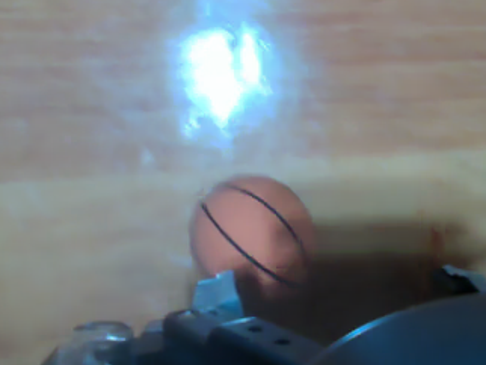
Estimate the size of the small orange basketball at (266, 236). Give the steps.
Real size ≈ 6.6 cm
Edges: (195, 210), (311, 253)
Size in pixels = √((311 − 195)² + (253 − 210)²) = 124 px
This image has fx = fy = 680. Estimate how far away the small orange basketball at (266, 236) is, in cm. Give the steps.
Distance = focal length × real size ÷ size in pixels = 680 × 6.6 ÷ 124 = 36.2 cm
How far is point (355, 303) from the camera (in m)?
0.361
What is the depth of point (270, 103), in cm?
36.7
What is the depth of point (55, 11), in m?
0.374
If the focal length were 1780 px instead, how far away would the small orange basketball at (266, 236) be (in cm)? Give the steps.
Distance = focal length × real size ÷ size in pixels = 1780 × 6.6 ÷ 124 = 94.7 cm
